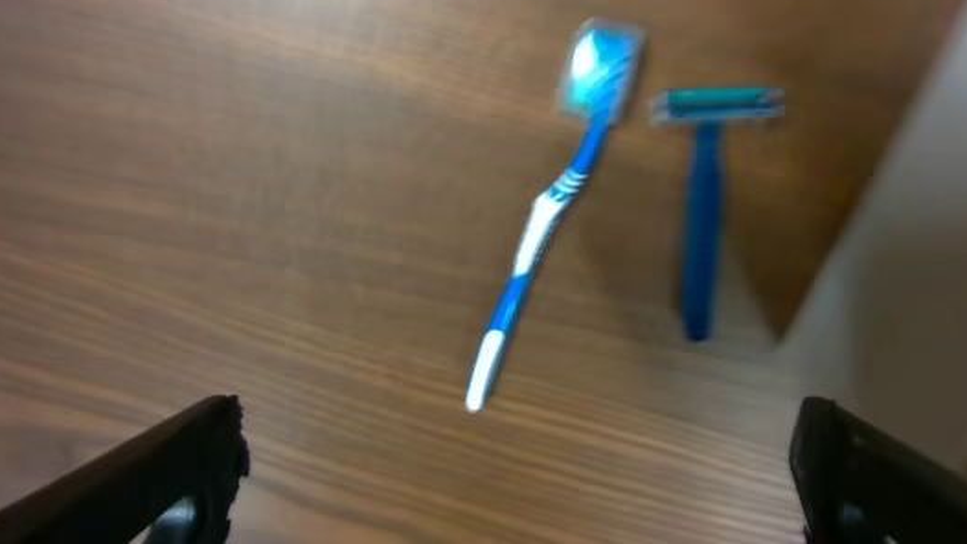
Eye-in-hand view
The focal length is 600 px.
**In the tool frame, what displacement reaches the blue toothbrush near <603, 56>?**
1.2 in right / 1.1 in up / 6.2 in forward

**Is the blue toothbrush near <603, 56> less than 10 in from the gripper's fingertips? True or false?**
true

